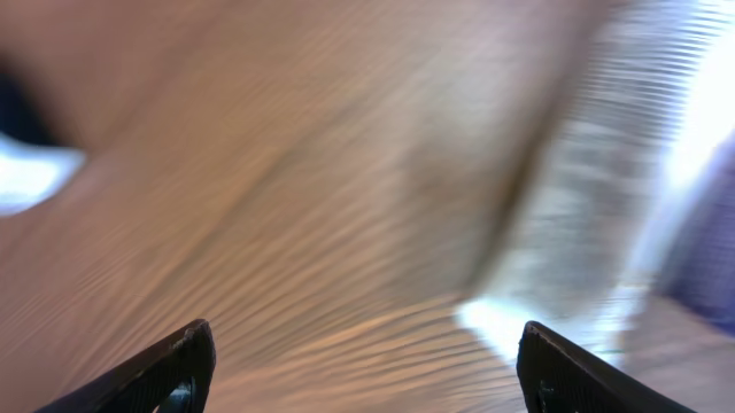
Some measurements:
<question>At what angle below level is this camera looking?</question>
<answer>65°.</answer>
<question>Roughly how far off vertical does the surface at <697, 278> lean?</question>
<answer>89°.</answer>
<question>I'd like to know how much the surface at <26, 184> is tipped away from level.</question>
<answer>85°.</answer>
